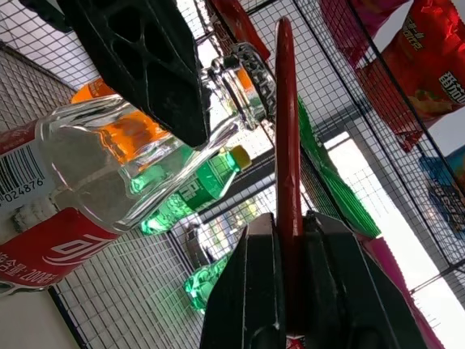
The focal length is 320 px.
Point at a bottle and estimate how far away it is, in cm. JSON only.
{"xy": [206, 186], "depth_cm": 37.5}
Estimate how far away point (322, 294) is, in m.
0.064
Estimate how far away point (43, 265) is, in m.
0.122
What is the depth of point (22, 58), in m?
0.332
